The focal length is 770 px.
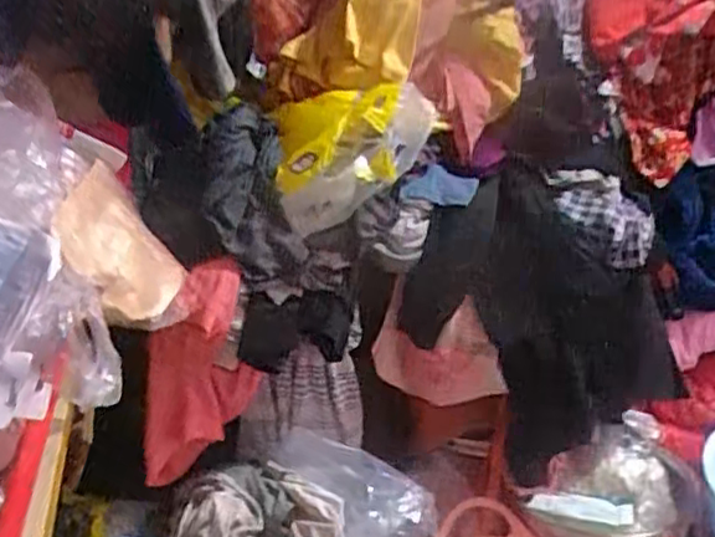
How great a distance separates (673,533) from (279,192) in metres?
0.729

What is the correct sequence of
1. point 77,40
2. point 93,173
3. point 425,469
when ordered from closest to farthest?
point 93,173, point 77,40, point 425,469

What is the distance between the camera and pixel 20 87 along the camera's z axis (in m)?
0.734

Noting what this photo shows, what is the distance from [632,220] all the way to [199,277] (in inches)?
25.39

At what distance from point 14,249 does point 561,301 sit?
2.774 ft

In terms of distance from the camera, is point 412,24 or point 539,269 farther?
point 539,269

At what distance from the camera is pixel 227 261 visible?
99.2 cm

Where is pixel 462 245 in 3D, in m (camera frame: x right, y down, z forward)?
(0.151, -0.033, 1.102)

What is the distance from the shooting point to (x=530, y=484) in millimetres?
1204

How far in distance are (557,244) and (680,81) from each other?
494 millimetres

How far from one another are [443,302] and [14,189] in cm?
62.0

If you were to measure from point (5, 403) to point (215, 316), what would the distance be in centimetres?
38.1

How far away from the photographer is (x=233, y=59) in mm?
1029

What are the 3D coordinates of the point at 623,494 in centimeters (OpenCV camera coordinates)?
(38.9, 32.9, 112.0)

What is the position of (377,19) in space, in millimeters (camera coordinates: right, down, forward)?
(29, -350, 1079)

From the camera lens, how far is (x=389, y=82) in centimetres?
111.8

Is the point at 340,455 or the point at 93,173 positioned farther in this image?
the point at 340,455

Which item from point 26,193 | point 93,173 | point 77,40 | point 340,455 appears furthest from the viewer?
point 340,455

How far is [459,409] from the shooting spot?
45.36 inches

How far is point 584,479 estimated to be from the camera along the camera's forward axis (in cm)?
118.7

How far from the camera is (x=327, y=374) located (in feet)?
3.542

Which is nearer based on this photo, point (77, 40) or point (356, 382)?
point (77, 40)

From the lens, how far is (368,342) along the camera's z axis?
1.114 meters
